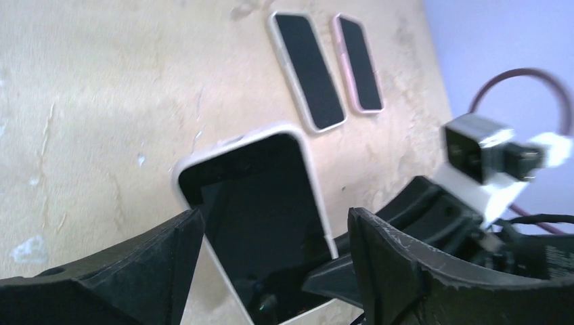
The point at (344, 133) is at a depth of 398 millimeters.
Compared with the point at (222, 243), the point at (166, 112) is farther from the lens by 70 millimeters.
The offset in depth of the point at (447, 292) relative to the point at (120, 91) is -165 millimeters.
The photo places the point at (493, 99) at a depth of 656 millimeters.
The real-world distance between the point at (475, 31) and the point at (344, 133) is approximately 511 millimeters.
